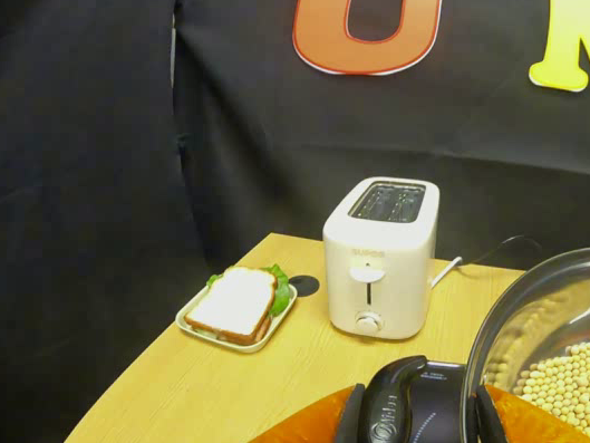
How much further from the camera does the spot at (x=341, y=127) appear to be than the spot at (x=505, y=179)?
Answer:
~9 centimetres
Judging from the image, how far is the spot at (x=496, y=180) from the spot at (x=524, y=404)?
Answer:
~55 centimetres
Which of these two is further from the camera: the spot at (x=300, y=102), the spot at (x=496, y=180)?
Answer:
the spot at (x=300, y=102)
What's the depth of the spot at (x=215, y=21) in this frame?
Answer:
~61 centimetres
